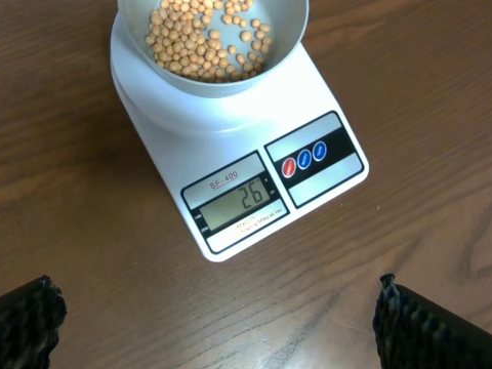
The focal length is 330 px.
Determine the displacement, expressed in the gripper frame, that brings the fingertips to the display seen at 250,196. 2.2 cm right, 4.7 cm down, 15.4 cm forward
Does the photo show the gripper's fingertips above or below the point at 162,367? above
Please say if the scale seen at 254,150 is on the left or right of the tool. right
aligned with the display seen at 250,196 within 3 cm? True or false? false
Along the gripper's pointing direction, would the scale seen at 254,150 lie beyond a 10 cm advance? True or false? true
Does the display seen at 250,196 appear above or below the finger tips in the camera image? above
